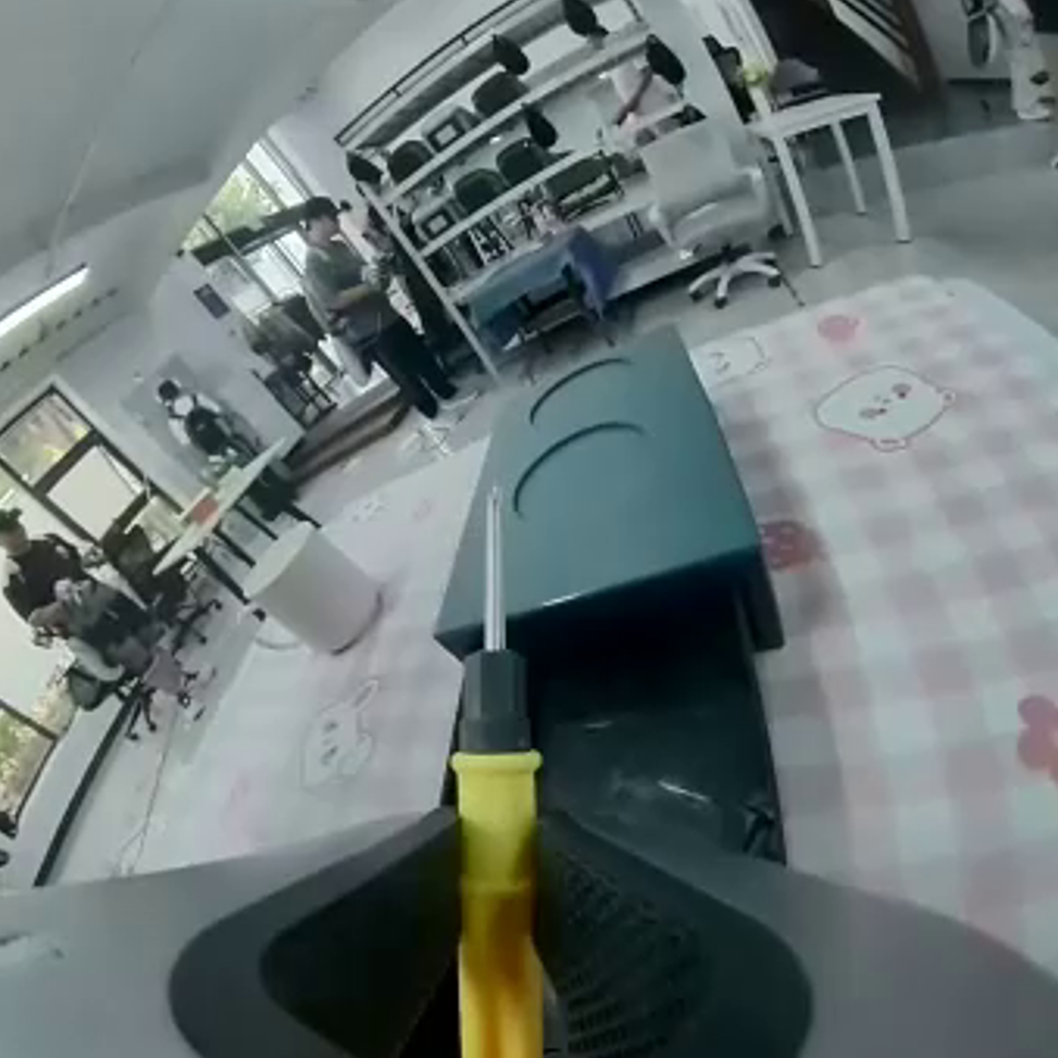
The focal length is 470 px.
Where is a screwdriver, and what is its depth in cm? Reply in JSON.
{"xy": [500, 978], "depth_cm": 8.7}
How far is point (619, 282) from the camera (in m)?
2.56
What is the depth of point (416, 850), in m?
0.09
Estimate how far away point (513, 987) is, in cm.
8.7
